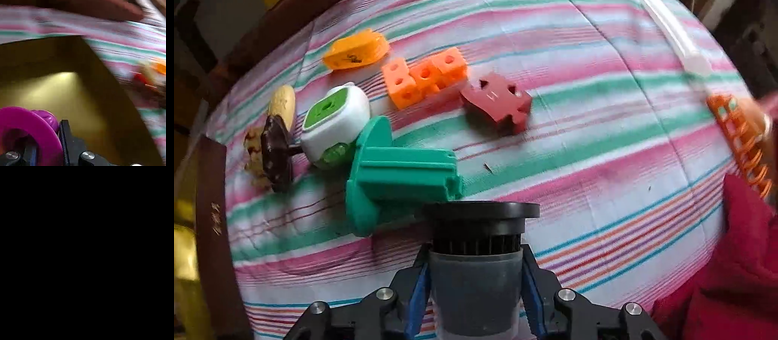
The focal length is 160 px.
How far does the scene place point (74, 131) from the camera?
22.1cm

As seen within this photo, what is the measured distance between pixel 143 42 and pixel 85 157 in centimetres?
44.8

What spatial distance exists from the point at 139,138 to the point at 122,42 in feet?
0.873

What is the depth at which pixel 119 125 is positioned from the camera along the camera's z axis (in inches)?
9.65

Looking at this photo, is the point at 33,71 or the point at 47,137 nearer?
the point at 47,137

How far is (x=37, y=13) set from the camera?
358 mm

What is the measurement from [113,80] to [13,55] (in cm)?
15.5

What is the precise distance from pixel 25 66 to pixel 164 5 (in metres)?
1.023

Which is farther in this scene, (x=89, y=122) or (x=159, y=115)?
(x=159, y=115)

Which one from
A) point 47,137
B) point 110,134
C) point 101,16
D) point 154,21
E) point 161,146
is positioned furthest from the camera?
point 154,21

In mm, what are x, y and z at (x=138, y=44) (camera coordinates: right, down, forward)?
(162, -108, 436)

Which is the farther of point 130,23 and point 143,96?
point 130,23

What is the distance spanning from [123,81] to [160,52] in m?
0.242

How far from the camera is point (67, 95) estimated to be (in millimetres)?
250

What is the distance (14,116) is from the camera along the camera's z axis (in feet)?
0.282

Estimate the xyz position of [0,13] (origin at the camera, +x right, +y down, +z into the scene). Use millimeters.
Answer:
(-187, -164, 316)

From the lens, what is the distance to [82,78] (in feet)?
0.922

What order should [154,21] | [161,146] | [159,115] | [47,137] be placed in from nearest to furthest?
[47,137], [161,146], [159,115], [154,21]

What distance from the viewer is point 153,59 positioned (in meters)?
0.424

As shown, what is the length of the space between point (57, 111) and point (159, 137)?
20.1 cm

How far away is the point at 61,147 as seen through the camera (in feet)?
0.288

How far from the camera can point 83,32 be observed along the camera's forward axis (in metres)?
0.371

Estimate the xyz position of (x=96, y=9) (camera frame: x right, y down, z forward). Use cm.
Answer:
(4.4, -20.3, 41.6)
